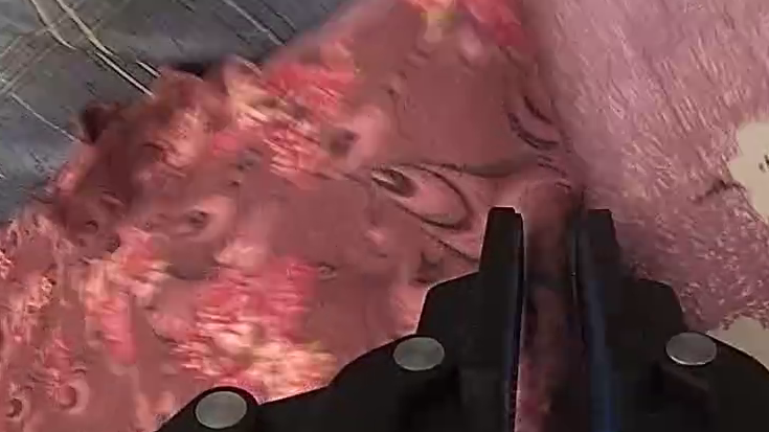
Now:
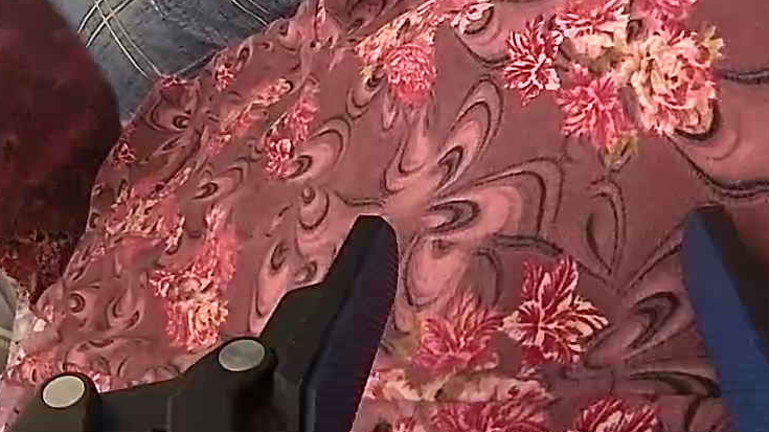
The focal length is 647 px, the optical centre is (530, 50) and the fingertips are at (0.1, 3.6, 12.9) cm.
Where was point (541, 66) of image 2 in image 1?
[198, 353]
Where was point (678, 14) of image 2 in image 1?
[286, 323]
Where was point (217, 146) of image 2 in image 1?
[13, 345]
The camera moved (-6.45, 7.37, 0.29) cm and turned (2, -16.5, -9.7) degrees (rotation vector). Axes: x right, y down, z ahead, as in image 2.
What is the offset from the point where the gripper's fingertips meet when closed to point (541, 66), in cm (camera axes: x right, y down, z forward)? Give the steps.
In image 1: (198, 353)
Lens distortion: too large to triangulate
Depth by eye ≈ 16.6 cm
Right of the camera = (x − centre x) × depth / focal length = (541 − 530) × 16.6 / 647 = 0.3 cm
Down from the camera = (y − centre y) × depth / focal length = (66 − 50) × 16.6 / 647 = 0.4 cm
Offset = (right, down, depth) − fingertips = (0.3, 0.4, 16.6) − (0.1, 3.6, 12.9) = (0.2, -3.2, 3.7) cm
If I closed now, would that point be between the fingertips? no
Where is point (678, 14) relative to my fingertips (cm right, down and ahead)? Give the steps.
In image 1: (286, 323)
Lens distortion: too large to triangulate
Depth by eye ≈ 14.9 cm
Right of the camera = (x − centre x) × depth / focal length = (678 − 530) × 14.9 / 647 = 3.4 cm
Down from the camera = (y − centre y) × depth / focal length = (14 − 50) × 14.9 / 647 = -0.8 cm
Offset = (right, down, depth) − fingertips = (3.4, -0.8, 14.9) − (0.1, 3.6, 12.9) = (3.3, -4.4, 2.0) cm
If I closed now, would that point be between the fingertips? no
